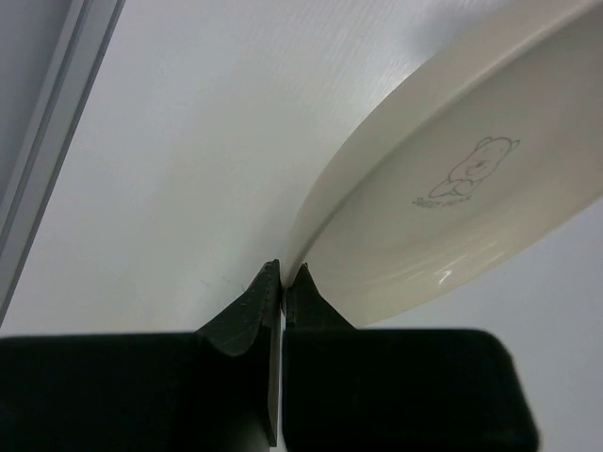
Compared with point (203, 176), is point (422, 37) farther from the camera? Reply YES or NO.
Answer: NO
Does the camera see point (461, 48) at a greater distance than point (111, 180)? Reply YES or NO.
Answer: NO
In terms of depth, which comes first from the camera: point (170, 316) or point (253, 327)? Reply in plain English.
Answer: Point (253, 327) is in front.
Camera-to-point (408, 49) range? Reply in plain English.
Answer: That's 11.6 in.
How far do you reckon point (253, 327) is from point (422, 37)? Reply in plain English.
Answer: They're about 11.4 in apart.
